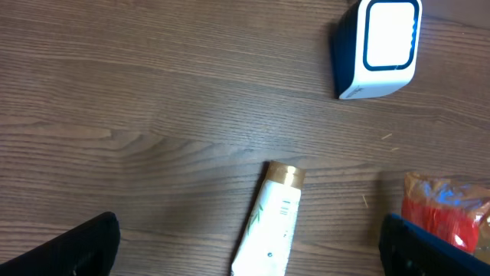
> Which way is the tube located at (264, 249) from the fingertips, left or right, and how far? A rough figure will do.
Right: 22 mm.
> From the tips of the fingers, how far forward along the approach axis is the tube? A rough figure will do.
140 mm.
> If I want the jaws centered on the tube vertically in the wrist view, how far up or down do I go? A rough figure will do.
Down: 180 mm.
